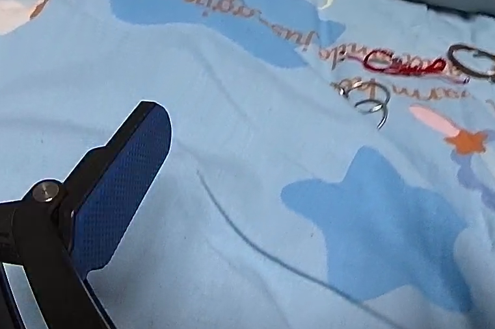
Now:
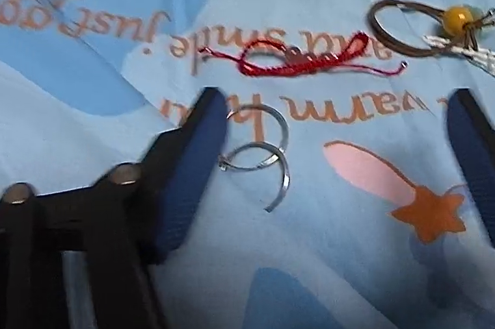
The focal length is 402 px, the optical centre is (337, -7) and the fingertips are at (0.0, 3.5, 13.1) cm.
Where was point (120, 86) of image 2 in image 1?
[292, 55]
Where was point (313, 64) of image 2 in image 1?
[409, 70]
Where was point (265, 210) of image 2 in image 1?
[370, 126]
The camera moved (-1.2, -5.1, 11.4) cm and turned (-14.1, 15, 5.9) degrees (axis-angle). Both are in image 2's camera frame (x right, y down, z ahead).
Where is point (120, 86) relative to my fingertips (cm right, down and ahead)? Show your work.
In image 1: (292, 55)
Lens distortion: too large to triangulate
Depth by eye ≈ 13.6 cm
Right of the camera ≈ -8.4 cm
Down from the camera ≈ 3.6 cm
Offset = (right, down, depth) - fingertips = (-8.4, 3.6, 13.6) - (0.0, 3.5, 13.1) = (-8.4, 0.1, 0.5) cm
Would the fingertips close on that exact spot? no
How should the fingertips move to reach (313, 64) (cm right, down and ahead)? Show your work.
In image 1: (409, 70)
Lens distortion: small
Without the rotation = (409, 70) rotated by (14.1, -15, -5.9) degrees = (305, -33)
Shift in y = -33 - 64 = -97 px
Pixels from centre = -33 - (-7) = -26 px
Depth = (focal length · move down - pixels from centre · move ahead) / shift = (402 · (-5.1) - (-26) · 11.4) / (-97) = (-2050.2 - (-296.4)) / (-97) = -1753.8 / (-97) = 18.1 cm
Right of the camera = (x - centre x) · depth / focal length = (313 - 337) · 18.1 / 402 = -1.1 cm
Down from the camera = (y - centre y) · depth / focal length = (64 - (-7)) · 18.1 / 402 = 3.2 cm
Offset = (right, down, depth) - fingertips = (-1.1, 3.2, 18.1) - (0.0, 3.5, 13.1) = (-1.1, -0.3, 5.0) cm
Would the fingertips close on that exact spot? no
